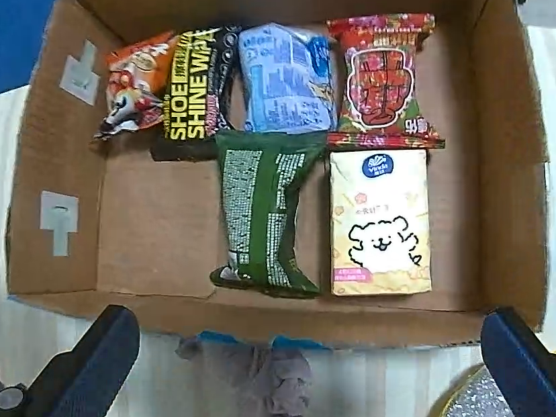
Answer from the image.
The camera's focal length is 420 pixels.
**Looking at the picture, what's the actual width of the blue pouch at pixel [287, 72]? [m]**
0.068 meters

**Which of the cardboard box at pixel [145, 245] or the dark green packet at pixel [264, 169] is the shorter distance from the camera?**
The dark green packet

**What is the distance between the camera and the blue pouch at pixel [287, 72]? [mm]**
289 millimeters

